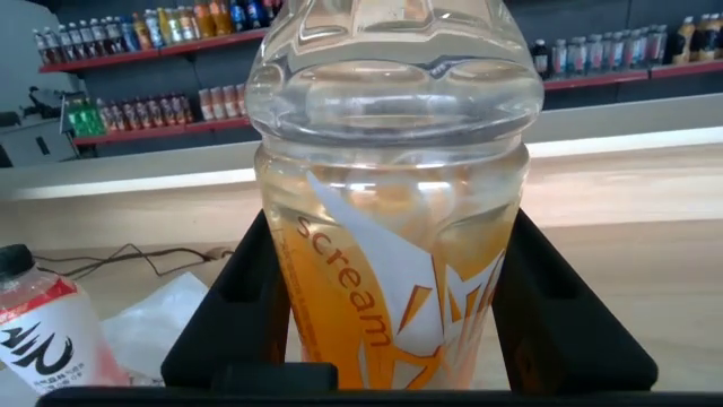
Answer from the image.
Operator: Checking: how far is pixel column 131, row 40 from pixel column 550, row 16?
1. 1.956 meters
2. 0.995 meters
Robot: 1
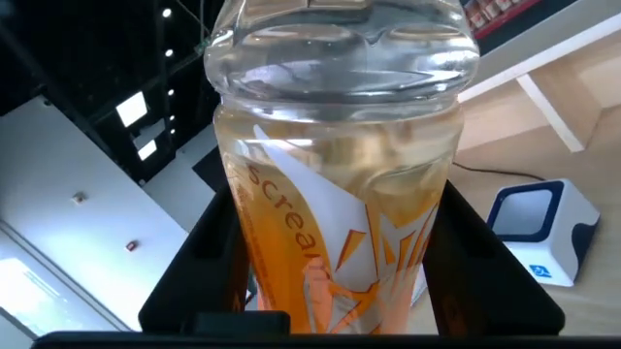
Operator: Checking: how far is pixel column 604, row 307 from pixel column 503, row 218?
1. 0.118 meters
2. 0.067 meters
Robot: 1
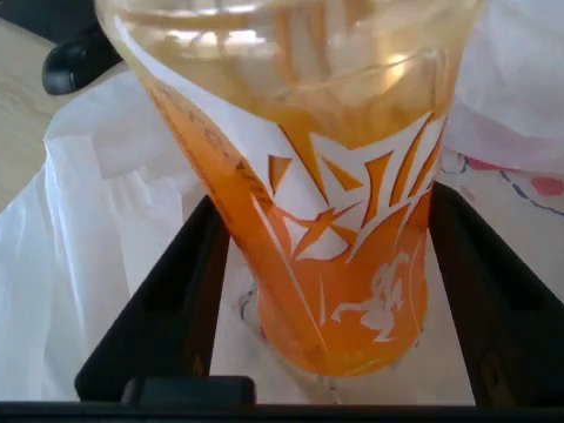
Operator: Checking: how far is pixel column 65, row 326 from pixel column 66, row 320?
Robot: 0.003 meters
